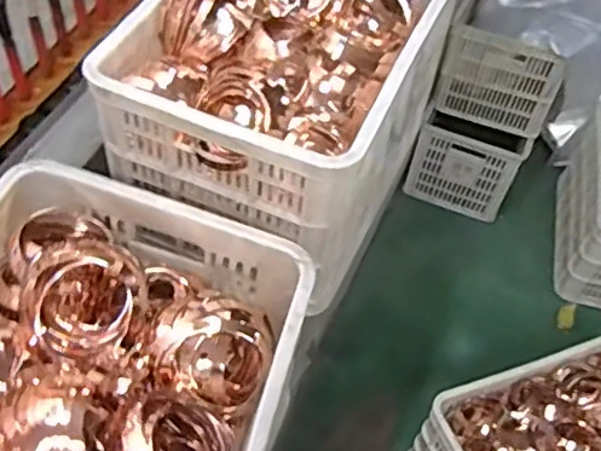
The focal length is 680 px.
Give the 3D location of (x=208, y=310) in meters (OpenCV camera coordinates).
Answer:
(-0.091, 0.085, 0.661)

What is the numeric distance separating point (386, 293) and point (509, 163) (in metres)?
0.516

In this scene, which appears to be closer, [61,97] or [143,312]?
[143,312]

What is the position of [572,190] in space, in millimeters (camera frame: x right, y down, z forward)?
(806, -89, 2122)

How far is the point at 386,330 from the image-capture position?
6.119 feet

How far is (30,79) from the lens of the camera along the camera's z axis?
3.342 ft

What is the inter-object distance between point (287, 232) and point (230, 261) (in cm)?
14.9

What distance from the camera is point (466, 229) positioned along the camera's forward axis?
2.157 metres

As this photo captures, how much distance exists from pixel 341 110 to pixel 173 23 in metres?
0.249

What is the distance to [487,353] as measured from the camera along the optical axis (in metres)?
1.840

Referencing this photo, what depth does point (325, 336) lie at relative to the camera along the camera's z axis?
1792 millimetres

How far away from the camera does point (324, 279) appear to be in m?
0.995

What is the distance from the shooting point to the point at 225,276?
0.798m

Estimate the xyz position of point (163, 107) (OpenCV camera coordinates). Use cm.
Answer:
(-16.7, -13.7, 85.9)

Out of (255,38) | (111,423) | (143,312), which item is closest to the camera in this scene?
(111,423)

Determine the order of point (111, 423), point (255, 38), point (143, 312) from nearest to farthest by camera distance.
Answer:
point (111, 423) → point (143, 312) → point (255, 38)

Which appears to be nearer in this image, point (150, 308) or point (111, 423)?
point (111, 423)

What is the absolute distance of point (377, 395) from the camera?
1.681 m

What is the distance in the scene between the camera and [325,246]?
2.995 ft

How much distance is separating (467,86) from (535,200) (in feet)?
1.534

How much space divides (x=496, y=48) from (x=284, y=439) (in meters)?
1.142

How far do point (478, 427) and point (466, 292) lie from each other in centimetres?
66.0
